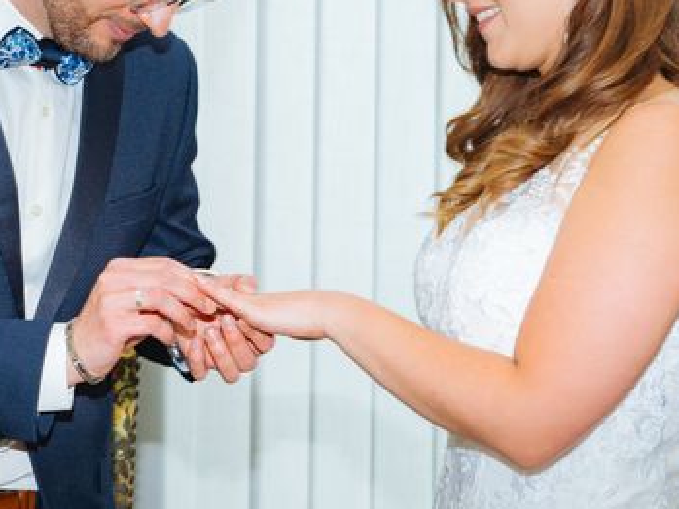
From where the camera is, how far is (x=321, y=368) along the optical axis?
3.33 m

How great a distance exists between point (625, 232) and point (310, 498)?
6.42 ft

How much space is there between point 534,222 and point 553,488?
33cm

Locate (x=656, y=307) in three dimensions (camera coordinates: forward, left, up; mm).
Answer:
(1541, -350, -59)

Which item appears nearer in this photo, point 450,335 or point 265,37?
point 450,335

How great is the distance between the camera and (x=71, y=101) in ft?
6.14

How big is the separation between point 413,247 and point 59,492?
165 centimetres

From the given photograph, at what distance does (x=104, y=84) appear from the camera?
6.21 ft

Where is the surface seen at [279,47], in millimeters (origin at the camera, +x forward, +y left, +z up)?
(3248, 144, 496)

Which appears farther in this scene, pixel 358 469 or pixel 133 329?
pixel 358 469

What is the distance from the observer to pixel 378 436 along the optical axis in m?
3.36

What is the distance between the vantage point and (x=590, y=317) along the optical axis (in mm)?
1532

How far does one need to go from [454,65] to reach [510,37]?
1547 mm

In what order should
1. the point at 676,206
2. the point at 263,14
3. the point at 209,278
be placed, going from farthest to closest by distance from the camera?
1. the point at 263,14
2. the point at 209,278
3. the point at 676,206

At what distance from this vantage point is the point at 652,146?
62.1 inches

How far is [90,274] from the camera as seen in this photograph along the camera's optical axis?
182 cm

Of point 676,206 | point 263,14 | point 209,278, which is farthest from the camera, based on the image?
point 263,14

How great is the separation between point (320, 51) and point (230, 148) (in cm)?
32

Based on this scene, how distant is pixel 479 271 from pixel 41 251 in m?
0.58

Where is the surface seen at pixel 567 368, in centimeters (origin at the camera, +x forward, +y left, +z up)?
(154, -25, -13)

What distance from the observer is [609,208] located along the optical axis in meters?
1.56

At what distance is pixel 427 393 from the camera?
1601 millimetres

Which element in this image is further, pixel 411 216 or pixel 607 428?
pixel 411 216
